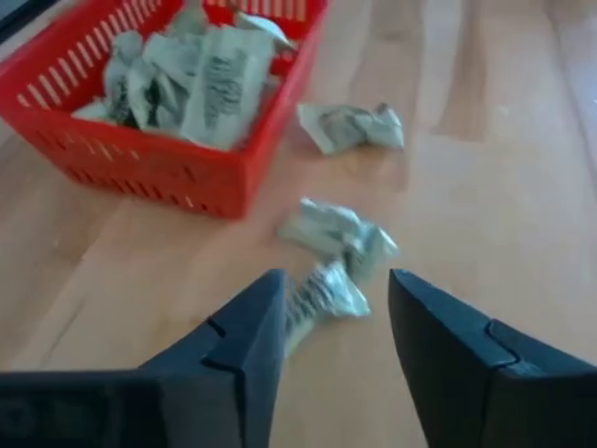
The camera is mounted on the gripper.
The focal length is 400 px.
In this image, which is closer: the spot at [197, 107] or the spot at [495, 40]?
The spot at [197, 107]
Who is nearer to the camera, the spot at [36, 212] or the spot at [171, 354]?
The spot at [171, 354]
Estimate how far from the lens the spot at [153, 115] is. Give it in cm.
18 centimetres
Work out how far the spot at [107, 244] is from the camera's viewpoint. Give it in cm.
18 centimetres
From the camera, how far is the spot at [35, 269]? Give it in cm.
17 centimetres
